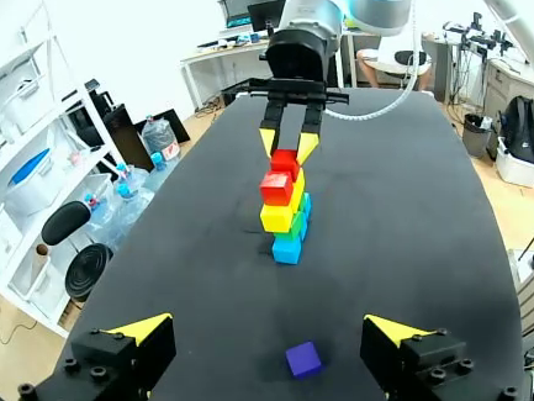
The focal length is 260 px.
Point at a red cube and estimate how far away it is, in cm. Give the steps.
Pixel: (276, 184)
Endpoints: (276, 172), (276, 205)
Size in pixels = 205 − 172 = 33 px
Real size ≈ 3.9 cm
Distance from the camera = focal length × real size / size in pixels = 260 × 3.9 / 33 = 30.7 cm
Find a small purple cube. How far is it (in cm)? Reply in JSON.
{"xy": [301, 357], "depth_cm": 24.1}
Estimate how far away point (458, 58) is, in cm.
166.9
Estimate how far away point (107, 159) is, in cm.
163.4
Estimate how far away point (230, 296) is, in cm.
34.0
